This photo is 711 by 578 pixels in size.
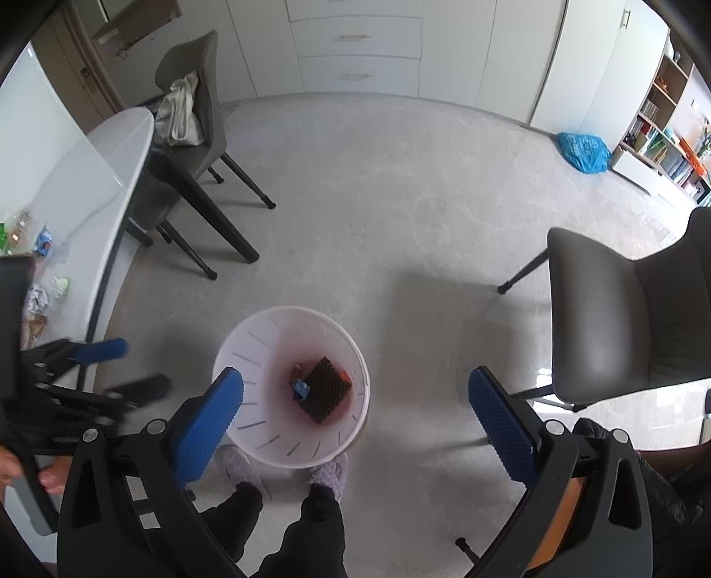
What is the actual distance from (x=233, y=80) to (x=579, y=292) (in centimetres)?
237.7

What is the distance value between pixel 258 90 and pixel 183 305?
1.665 m

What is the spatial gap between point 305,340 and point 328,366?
0.085 m

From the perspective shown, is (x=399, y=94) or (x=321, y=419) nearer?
(x=321, y=419)

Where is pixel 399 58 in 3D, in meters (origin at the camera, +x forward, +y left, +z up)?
(1.202, -0.275, 1.430)

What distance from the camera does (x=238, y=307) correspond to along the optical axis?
1.017m

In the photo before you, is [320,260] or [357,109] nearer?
[320,260]

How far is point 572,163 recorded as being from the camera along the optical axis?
122.7 cm

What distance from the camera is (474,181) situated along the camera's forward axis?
3.890ft

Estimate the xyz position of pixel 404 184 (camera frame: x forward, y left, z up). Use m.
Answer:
(1.192, -0.231, 0.504)

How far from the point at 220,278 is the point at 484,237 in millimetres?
1137

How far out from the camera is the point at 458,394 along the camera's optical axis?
843 mm

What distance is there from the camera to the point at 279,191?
4.034 ft

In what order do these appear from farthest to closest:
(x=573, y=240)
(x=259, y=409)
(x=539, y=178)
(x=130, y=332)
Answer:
(x=539, y=178)
(x=130, y=332)
(x=573, y=240)
(x=259, y=409)

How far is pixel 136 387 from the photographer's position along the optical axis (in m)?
0.121

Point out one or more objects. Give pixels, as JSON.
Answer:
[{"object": "blue bag", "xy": [582, 151]}, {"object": "white table", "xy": [89, 191]}]

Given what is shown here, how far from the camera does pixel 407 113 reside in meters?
1.423

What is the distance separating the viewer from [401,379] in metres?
0.877
